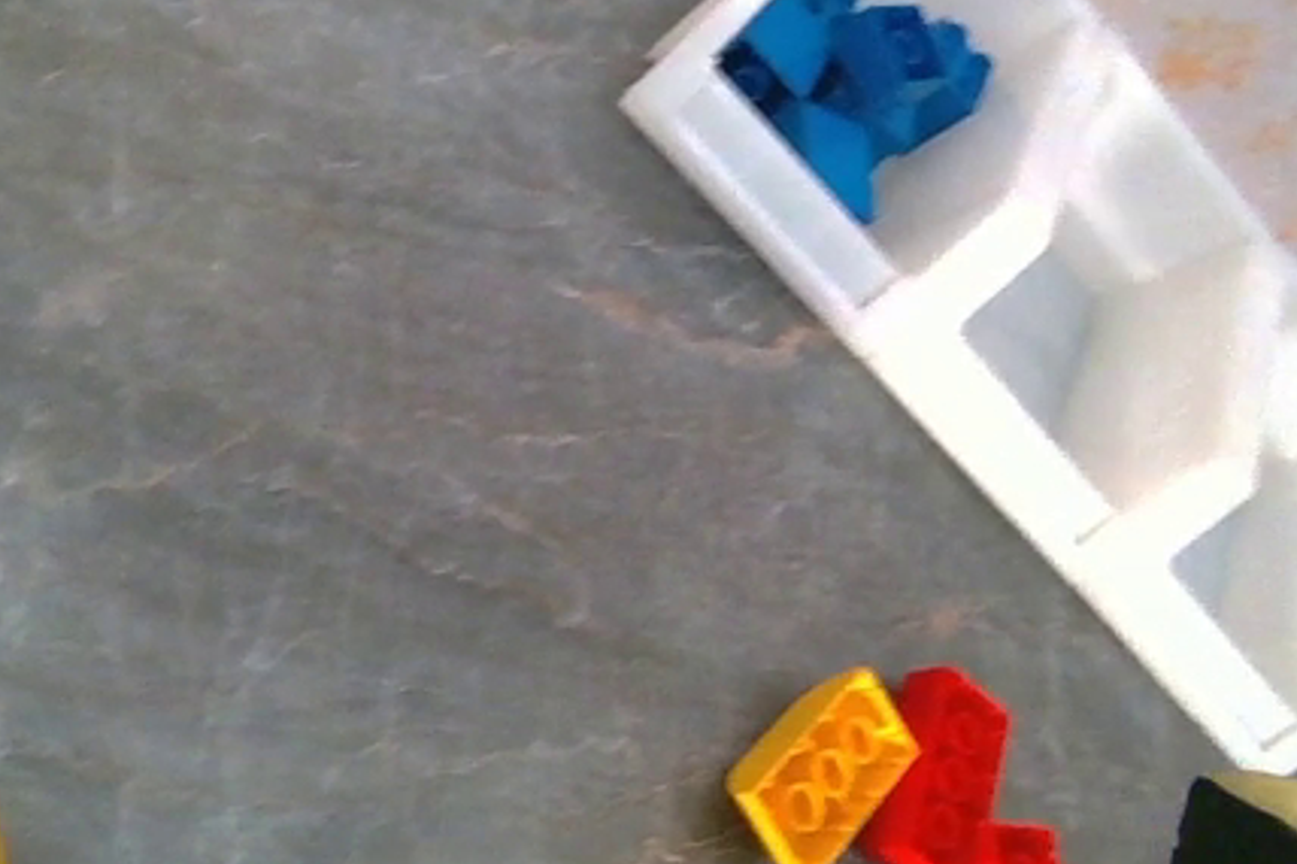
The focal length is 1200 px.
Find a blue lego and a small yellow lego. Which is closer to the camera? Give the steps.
Blue lego: at (840, 153), depth ≈ 41.8 cm
Small yellow lego: at (834, 756), depth ≈ 34.8 cm
Comparison: 34.8 < 41.8
Answer: small yellow lego
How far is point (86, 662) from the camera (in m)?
0.26
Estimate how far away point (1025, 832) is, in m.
0.38
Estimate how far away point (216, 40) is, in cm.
33.0
